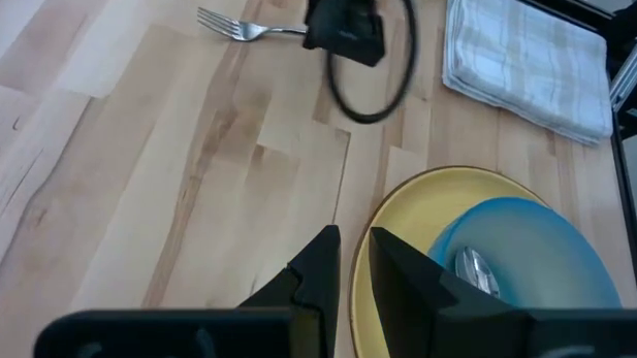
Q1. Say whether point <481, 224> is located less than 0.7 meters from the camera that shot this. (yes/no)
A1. Yes

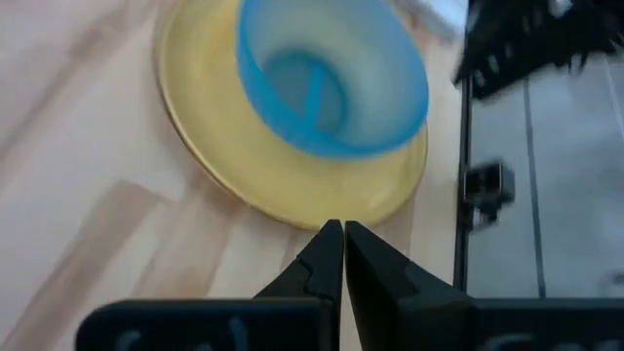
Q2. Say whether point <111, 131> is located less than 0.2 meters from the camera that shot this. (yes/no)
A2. No

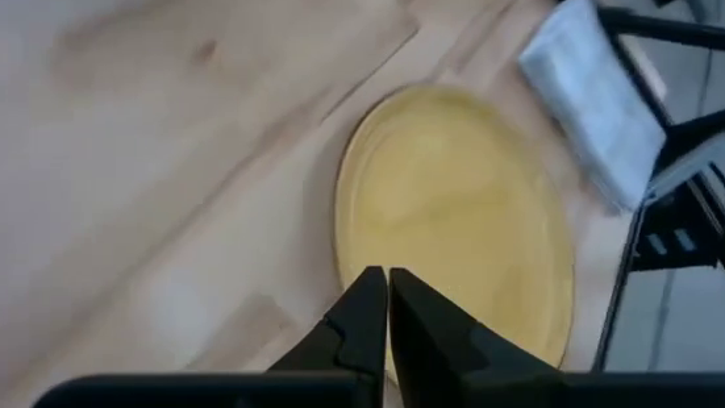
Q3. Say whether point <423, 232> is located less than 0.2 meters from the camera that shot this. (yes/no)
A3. No

